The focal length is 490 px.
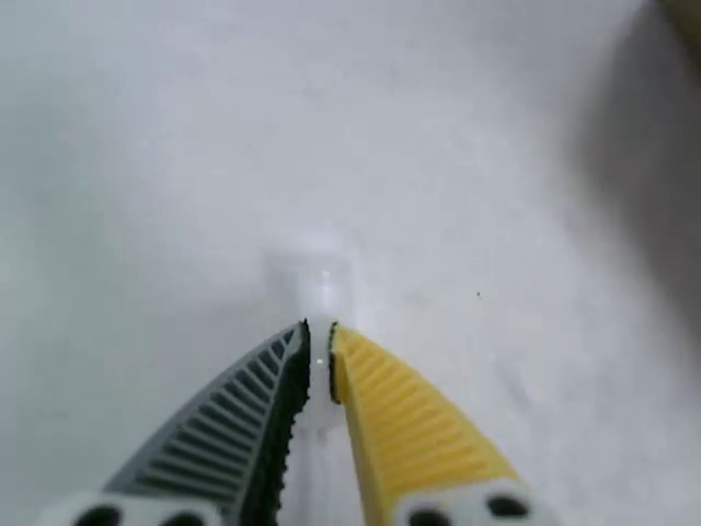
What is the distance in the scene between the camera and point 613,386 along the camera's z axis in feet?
0.50

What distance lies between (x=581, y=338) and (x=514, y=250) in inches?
1.35

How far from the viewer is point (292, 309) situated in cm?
15.8

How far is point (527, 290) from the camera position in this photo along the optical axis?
0.485ft

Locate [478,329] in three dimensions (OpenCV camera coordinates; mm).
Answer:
(39, 20, 153)

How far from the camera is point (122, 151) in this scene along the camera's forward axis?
15.0 centimetres

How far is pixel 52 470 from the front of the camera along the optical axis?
0.598 feet

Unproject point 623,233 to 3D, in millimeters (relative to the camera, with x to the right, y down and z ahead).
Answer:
(76, -9, 139)

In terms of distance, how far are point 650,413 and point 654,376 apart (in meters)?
0.01

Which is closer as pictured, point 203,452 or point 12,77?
point 203,452

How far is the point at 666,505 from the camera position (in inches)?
6.20

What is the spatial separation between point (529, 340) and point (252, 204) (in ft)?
0.31

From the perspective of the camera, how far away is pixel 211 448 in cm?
9.1

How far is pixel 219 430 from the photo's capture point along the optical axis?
9.4cm

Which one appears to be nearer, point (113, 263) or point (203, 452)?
point (203, 452)

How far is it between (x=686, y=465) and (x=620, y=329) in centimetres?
5.0

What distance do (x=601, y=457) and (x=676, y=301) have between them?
0.177ft

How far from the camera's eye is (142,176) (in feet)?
0.49

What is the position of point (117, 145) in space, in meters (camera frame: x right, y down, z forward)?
(-0.071, -0.036, 0.150)

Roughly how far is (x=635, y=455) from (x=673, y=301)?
5.0cm
